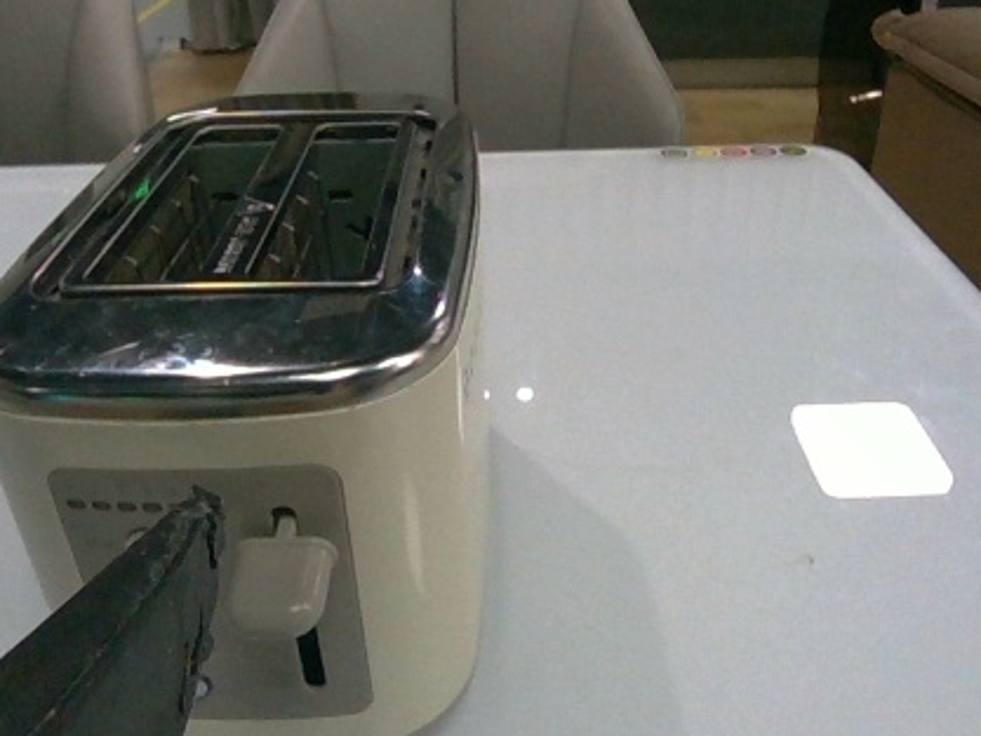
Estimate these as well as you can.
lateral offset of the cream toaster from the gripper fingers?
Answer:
77 millimetres left
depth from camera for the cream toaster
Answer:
256 millimetres
